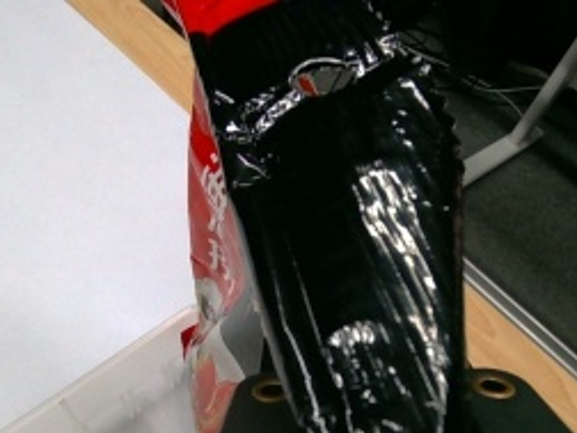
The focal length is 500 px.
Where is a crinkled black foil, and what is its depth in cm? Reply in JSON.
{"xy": [340, 163], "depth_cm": 7.4}
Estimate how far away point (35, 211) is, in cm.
31.9
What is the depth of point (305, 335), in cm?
6.7
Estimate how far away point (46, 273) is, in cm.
29.7
